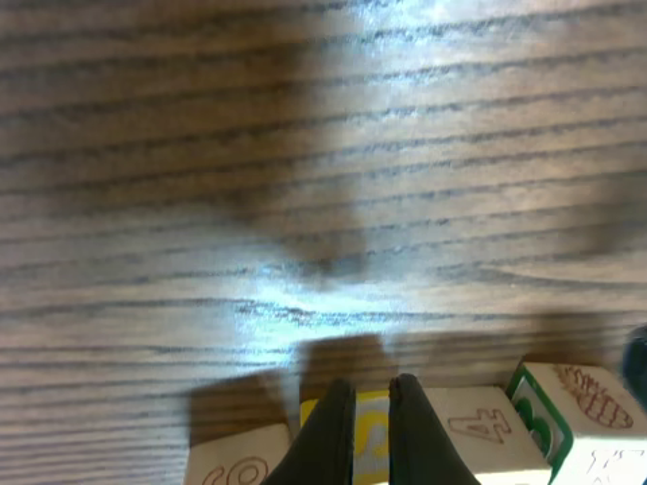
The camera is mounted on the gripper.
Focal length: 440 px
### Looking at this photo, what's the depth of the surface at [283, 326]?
116 mm

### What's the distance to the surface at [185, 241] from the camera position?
103 mm

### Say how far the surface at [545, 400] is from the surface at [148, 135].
120 mm

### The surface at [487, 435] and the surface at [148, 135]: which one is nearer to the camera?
the surface at [148, 135]

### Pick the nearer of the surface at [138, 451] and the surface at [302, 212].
the surface at [302, 212]

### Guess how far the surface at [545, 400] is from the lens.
117 mm

